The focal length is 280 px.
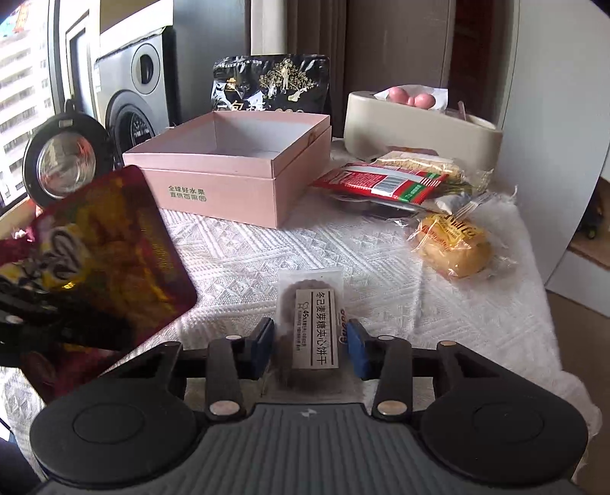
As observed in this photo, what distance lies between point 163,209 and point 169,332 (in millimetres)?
178

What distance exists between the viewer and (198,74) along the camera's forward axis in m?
0.618

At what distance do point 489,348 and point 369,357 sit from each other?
0.126 m

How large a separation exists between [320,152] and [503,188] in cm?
28.2

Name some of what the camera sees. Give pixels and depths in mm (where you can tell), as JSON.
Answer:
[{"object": "washing machine", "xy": [134, 95], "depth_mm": 743}, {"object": "clear-wrapped biscuit packet", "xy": [311, 300]}, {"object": "white tablecloth", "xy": [438, 312], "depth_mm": 186}]

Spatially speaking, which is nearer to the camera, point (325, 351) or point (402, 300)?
point (325, 351)

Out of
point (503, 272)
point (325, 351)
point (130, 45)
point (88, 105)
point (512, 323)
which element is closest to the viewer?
point (325, 351)

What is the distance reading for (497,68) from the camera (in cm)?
66.7

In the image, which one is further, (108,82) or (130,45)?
(108,82)

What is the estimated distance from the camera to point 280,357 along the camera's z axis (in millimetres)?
134

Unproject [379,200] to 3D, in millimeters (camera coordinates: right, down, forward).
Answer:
(64, -53, 252)

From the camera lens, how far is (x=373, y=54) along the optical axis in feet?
2.128

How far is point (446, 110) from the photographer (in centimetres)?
34.7

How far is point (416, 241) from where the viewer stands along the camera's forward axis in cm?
23.6

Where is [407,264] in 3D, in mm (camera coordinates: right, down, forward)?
(81, 6, 225)

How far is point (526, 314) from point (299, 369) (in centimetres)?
19.3

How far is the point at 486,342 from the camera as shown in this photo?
0.164 m

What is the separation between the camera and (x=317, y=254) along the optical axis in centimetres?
23.1
